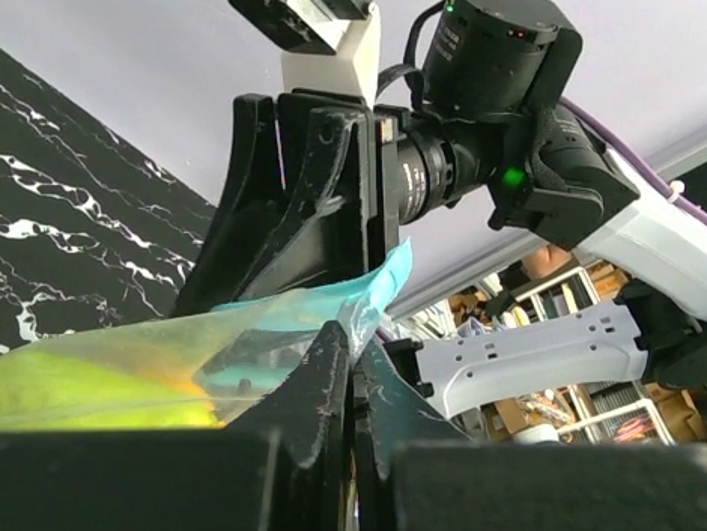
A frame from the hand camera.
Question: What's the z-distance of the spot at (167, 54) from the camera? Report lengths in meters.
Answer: 0.596m

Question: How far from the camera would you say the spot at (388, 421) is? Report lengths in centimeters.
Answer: 8.4cm

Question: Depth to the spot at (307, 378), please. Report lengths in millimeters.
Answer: 100mm

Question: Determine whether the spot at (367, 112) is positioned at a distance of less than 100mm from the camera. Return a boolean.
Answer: false

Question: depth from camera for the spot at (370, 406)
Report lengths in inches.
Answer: 3.6in

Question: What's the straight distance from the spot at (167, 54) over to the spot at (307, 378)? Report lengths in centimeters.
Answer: 57.7cm

